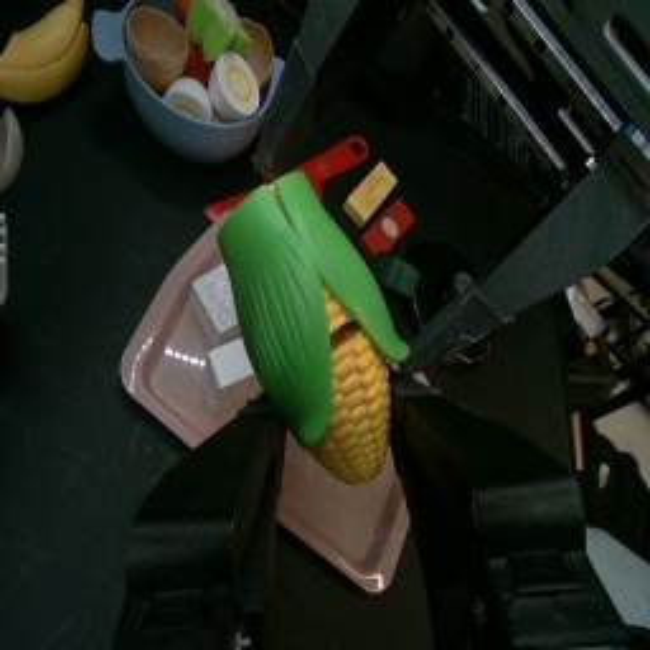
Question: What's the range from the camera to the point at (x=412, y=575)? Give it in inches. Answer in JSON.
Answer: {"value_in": 11.3}

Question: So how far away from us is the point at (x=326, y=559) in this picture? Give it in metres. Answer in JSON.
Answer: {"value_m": 0.258}

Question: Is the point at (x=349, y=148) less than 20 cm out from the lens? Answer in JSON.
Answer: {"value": false}

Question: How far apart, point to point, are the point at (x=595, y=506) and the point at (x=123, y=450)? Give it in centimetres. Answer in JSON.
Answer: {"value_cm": 127.1}

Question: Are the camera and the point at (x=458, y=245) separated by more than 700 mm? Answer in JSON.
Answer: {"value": false}

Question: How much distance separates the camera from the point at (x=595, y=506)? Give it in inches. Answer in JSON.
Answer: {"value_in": 43.4}

